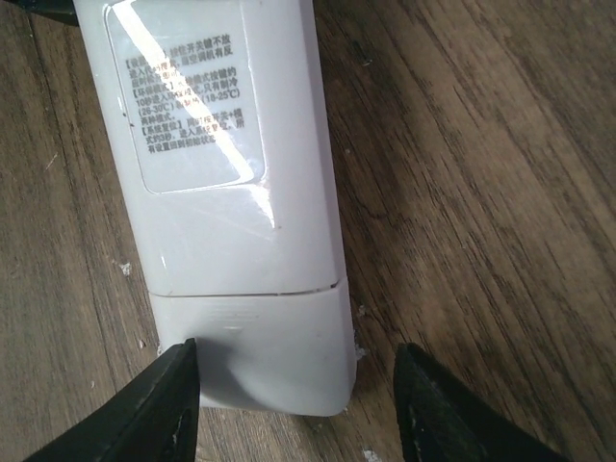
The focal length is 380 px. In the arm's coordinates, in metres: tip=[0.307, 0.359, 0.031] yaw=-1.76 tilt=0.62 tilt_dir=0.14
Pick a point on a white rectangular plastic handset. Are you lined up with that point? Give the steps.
White rectangular plastic handset: at (210, 84)
Going straight down, the gripper lands at: (312, 366)
Gap right in the image ≈ -0.016 m
Gap up in the image ≈ 0.062 m
Image right, in the arm's axes = (cos(yaw), sin(yaw)) = (cos(-1.76), sin(-1.76)) = (-0.188, -0.982)
Image up, in the arm's axes = (-sin(yaw), cos(yaw)) = (0.982, -0.188)
Move = gap right × image right + gap up × image up = -0.016 × (-0.188, -0.982) + 0.062 × (0.982, -0.188) = (0.064, 0.004) m
Goal = tip + move = (0.307, 0.359) + (0.064, 0.004) = (0.371, 0.363) m
Length of the move = √(0.064² + 0.004²) = 0.064 m
Lined up (within 0.02 m)? 0.064 ≥ 0.02, so no
